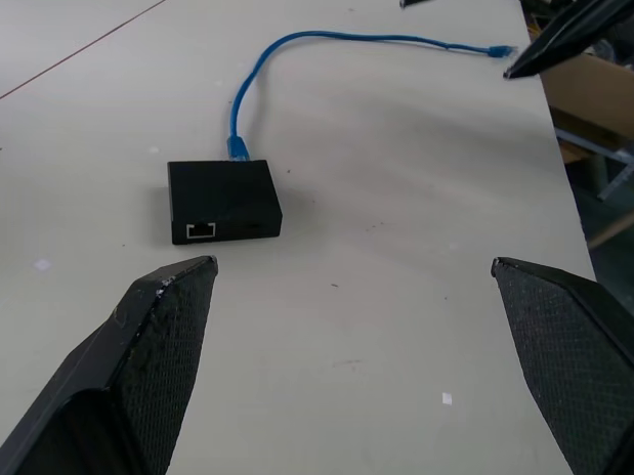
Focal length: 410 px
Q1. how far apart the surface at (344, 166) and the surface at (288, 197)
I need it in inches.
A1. 2.0

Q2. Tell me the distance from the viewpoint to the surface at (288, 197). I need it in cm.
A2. 23.5

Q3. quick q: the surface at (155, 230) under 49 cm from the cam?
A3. yes

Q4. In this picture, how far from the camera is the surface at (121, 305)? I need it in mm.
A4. 70

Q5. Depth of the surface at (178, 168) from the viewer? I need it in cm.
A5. 21.2

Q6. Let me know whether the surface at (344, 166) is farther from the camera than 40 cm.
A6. no

